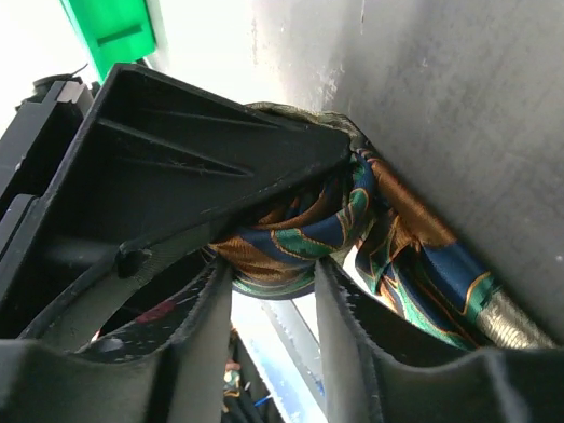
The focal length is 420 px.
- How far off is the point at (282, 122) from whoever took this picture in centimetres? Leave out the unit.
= 13.8
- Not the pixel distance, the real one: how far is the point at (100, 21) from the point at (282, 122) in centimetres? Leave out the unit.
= 28.9
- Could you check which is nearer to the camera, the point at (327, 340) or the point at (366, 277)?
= point at (327, 340)
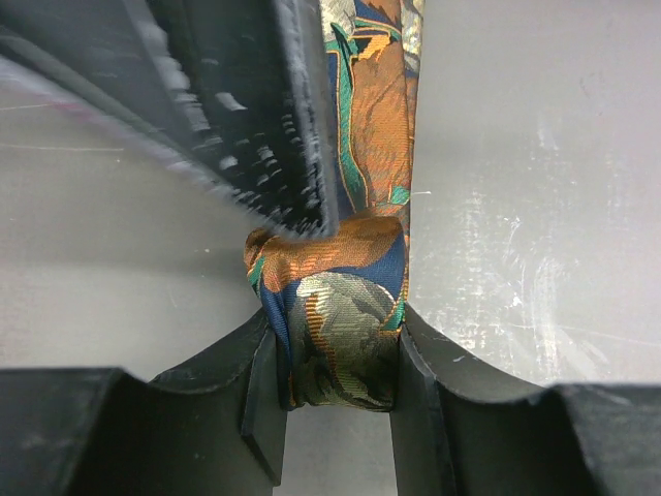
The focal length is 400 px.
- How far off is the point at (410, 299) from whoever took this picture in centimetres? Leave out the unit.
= 15.4
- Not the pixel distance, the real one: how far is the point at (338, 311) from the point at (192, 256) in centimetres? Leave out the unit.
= 8.1
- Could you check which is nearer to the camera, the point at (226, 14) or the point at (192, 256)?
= point at (226, 14)
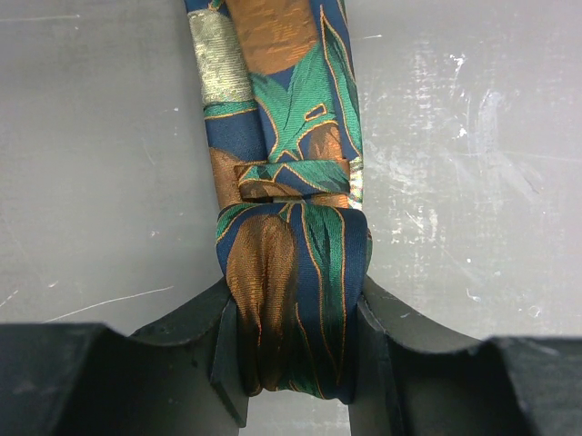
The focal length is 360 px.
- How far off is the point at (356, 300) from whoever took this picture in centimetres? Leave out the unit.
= 9.7
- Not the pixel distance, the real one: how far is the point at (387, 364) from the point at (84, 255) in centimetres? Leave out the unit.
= 14.8
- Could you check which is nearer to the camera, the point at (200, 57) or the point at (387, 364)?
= point at (387, 364)
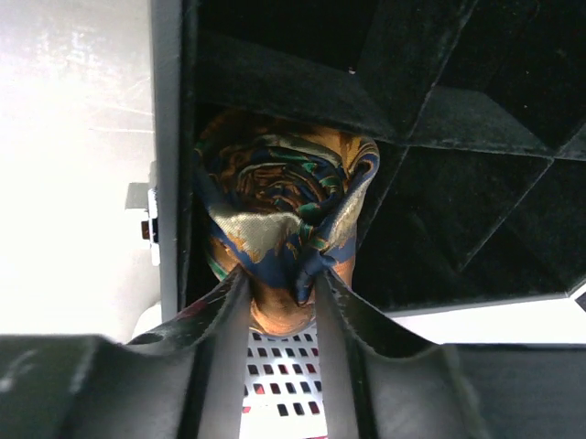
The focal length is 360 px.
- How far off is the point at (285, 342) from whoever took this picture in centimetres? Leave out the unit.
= 24.8
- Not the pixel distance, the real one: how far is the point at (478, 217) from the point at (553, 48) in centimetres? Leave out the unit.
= 8.3
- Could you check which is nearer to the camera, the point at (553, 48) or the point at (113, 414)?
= point at (113, 414)
